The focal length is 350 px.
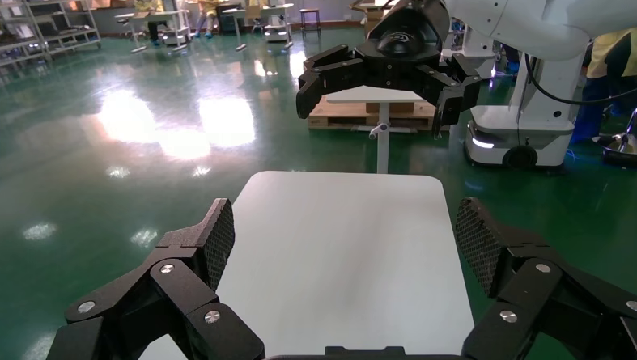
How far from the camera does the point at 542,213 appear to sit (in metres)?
1.679

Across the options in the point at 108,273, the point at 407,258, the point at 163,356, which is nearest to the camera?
the point at 163,356

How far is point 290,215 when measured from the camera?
0.831 m

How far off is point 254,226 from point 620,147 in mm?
2284

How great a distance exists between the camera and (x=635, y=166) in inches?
78.58

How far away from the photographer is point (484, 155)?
1969mm

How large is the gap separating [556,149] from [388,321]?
1750 mm

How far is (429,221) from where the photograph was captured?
0.834 meters

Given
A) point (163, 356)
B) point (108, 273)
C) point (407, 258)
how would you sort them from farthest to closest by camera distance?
point (108, 273), point (407, 258), point (163, 356)

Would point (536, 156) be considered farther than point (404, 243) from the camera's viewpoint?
Yes

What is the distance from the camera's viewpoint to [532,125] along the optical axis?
182.8cm

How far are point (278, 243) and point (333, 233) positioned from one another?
12.5cm

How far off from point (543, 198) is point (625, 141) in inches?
29.69

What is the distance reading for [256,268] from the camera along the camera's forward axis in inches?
27.18

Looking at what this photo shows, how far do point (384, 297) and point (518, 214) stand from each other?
1.321m

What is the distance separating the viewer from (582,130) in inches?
87.85

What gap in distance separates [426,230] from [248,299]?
42.4 centimetres

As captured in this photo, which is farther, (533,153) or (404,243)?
(533,153)

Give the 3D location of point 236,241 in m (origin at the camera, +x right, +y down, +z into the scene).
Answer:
(-0.175, 0.132, 0.752)

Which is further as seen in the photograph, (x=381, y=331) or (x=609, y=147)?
(x=609, y=147)

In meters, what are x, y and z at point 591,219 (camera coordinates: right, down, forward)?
(1.286, 0.188, 1.645)

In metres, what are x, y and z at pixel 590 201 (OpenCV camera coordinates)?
(1.376, 0.107, 1.768)

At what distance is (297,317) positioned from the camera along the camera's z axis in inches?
23.74
